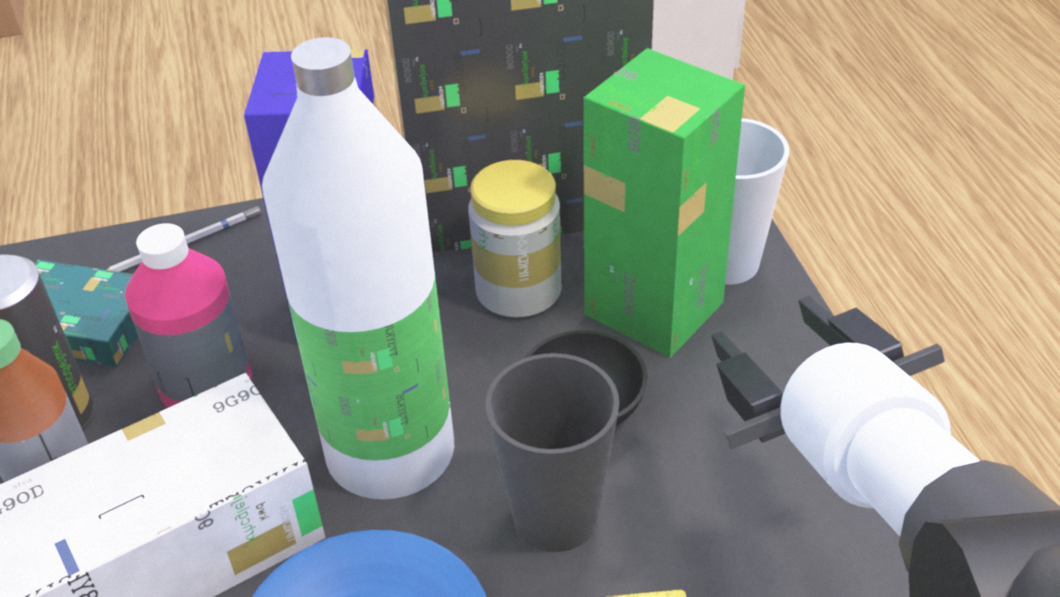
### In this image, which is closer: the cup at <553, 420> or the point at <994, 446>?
the cup at <553, 420>

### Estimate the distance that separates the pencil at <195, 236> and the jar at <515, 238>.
29.5 cm

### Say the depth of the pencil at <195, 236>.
99.6 cm

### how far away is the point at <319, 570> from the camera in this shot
74.7 cm

